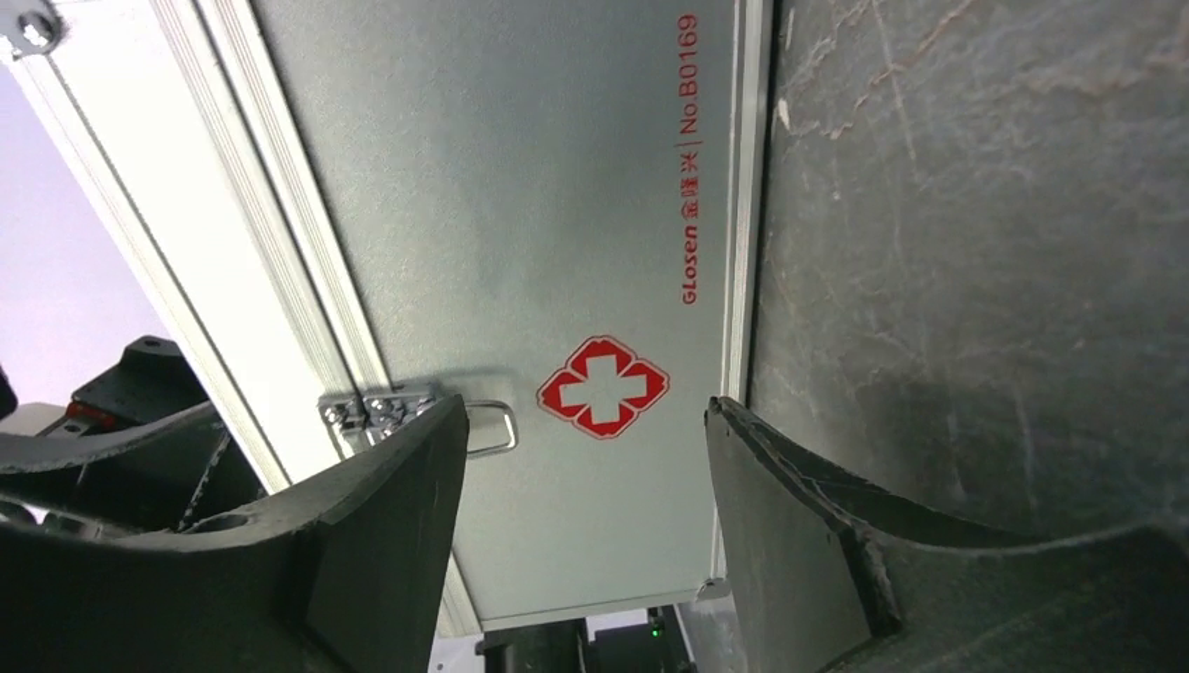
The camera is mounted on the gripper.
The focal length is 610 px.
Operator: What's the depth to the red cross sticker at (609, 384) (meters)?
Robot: 0.184 meters.
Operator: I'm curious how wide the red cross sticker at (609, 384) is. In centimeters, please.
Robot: 3.1 centimeters.
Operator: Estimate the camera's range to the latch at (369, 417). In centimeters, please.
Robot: 18.0 centimeters.
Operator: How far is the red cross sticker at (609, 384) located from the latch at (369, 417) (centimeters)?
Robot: 7.2 centimeters.
